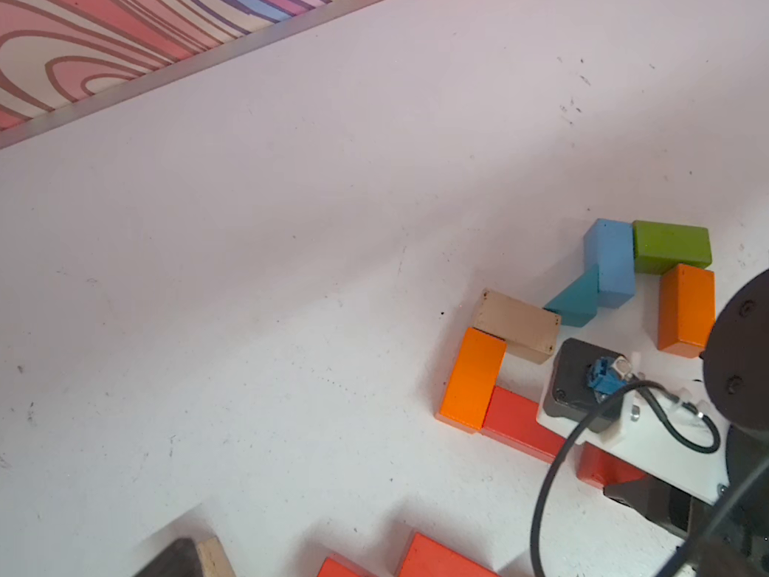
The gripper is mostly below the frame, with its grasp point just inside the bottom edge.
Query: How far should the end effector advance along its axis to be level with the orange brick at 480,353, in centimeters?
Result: It's 21.8 centimeters.
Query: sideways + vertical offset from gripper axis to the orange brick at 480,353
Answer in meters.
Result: It's 0.027 meters to the right and 0.102 meters down.
